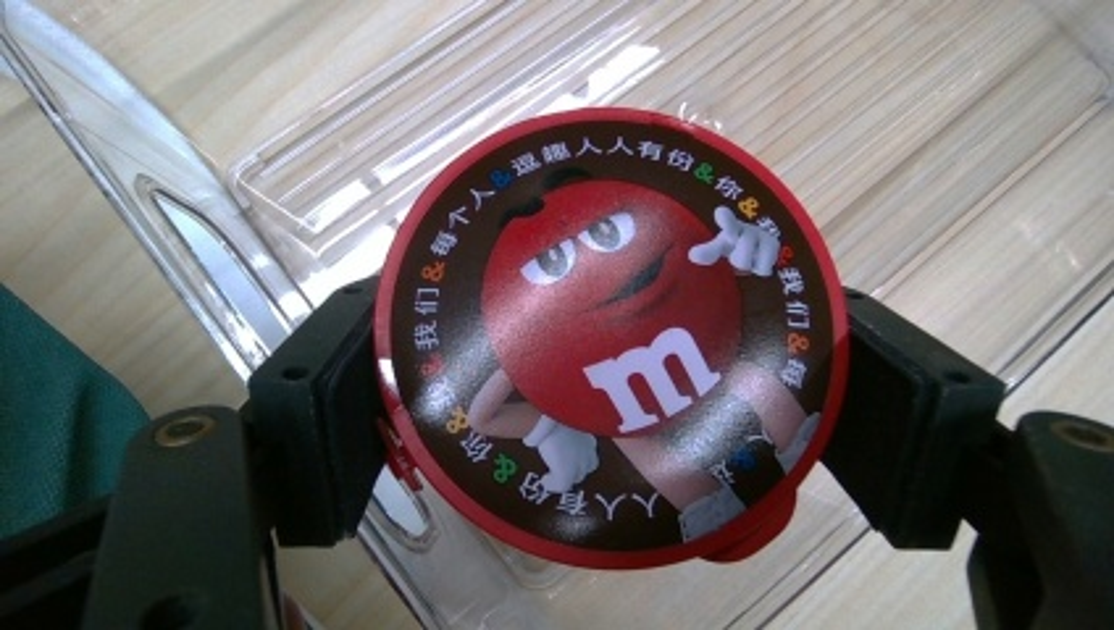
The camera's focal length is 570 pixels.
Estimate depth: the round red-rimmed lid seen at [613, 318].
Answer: roughly 8.3 cm
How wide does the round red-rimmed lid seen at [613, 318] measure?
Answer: roughly 6.9 cm
